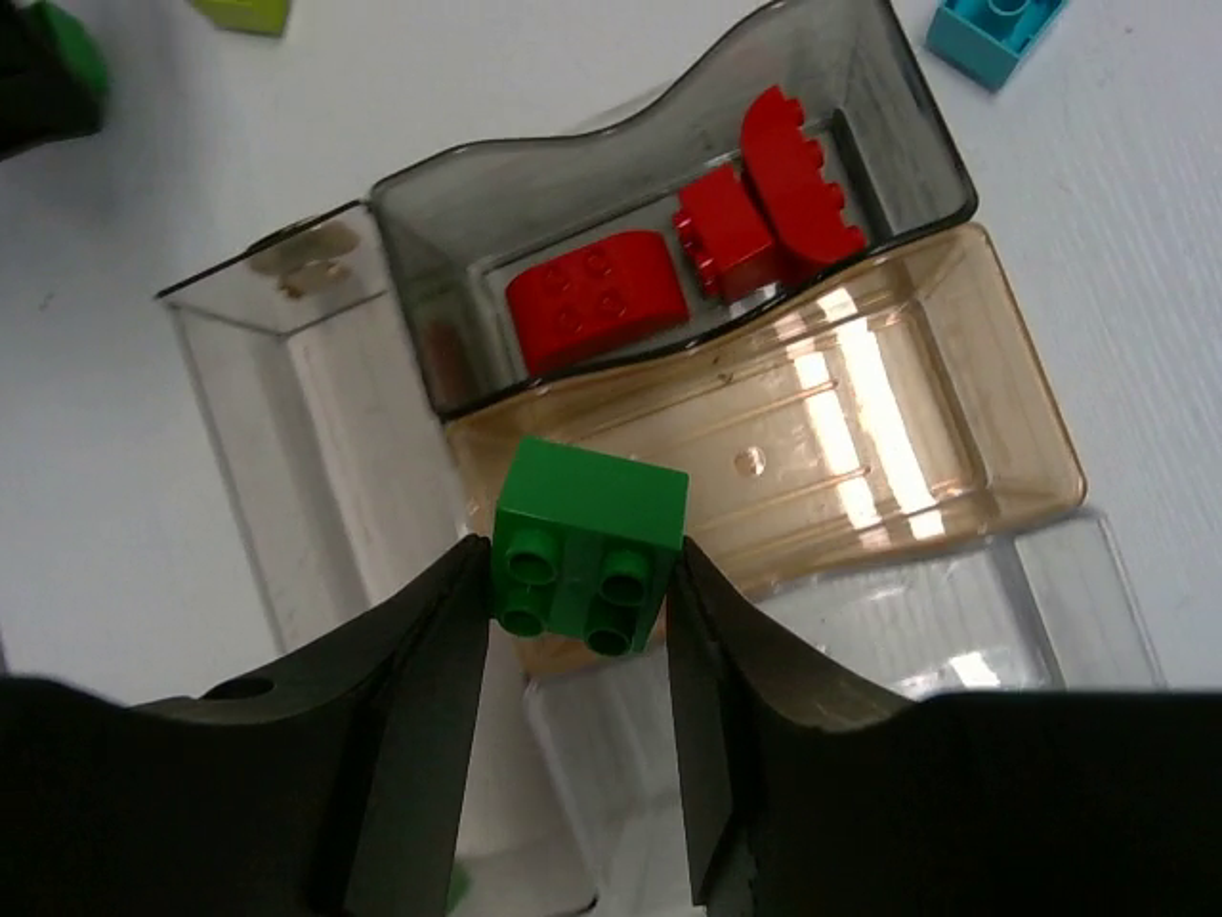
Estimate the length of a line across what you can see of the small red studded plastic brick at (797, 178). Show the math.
True size ≈ 2.2 cm
Edge pixels: (759, 197), (822, 166)
Size in the image = √((822 − 759)² + (197 − 166)²) = 70 px
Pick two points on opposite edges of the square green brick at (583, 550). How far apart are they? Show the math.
True size ≈ 3.5 cm
Edge pixels: (564, 634), (605, 455)
Size in the image = √((605 − 564)² + (634 − 455)²) = 184 px
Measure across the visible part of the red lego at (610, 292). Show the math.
True size ≈ 5.8 cm
Edge pixels: (516, 327), (672, 270)
Size in the image = √((672 − 516)² + (327 − 270)²) = 166 px
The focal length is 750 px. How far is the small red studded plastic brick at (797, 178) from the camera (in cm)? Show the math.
Distance from the camera = focal length × true size ÷ size in the image = 750 × 2.2 ÷ 70 = 23.6 cm
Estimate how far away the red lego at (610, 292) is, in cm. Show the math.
Distance from the camera = focal length × true size ÷ size in the image = 750 × 5.8 ÷ 166 = 26.2 cm
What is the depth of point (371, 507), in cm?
29.7
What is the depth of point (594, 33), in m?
0.283
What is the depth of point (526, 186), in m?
0.251
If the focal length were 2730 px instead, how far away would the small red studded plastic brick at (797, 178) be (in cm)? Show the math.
Distance from the camera = focal length × true size ÷ size in the image = 2730 × 2.2 ÷ 70 = 85.8 cm
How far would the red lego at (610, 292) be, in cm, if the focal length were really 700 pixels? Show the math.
Distance from the camera = focal length × true size ÷ size in the image = 700 × 5.8 ÷ 166 = 24.5 cm
